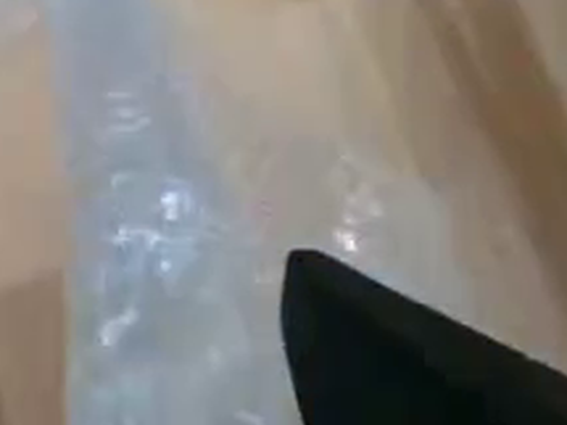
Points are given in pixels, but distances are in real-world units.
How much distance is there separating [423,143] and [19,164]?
0.116m

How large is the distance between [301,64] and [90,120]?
0.064 m

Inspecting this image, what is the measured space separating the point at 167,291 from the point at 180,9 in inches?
3.36

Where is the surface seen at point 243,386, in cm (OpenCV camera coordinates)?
(-1.2, 4.7, 24.1)

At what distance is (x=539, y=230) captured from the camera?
25.4 cm

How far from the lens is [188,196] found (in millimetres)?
249

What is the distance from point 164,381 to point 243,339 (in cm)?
2.5

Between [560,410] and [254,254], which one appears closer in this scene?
[560,410]

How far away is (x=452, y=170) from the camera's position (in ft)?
0.839

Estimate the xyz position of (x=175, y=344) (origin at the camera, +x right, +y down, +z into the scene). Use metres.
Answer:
(-0.030, 0.037, 0.241)

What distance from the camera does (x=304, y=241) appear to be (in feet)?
0.816

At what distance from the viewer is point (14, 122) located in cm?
24.8

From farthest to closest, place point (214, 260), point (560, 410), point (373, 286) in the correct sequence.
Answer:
point (214, 260) → point (373, 286) → point (560, 410)

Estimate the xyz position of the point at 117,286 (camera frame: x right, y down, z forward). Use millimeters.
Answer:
(-47, 21, 242)

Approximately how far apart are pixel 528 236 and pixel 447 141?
0.033 m

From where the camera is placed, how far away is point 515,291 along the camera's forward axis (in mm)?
251

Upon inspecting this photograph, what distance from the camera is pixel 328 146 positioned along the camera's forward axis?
0.834 ft

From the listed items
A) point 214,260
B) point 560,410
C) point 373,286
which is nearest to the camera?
point 560,410

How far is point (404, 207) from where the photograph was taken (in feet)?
0.829

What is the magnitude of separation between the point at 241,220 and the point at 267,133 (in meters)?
0.027

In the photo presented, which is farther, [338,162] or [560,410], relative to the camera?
[338,162]

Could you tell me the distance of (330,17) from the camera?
0.261 m
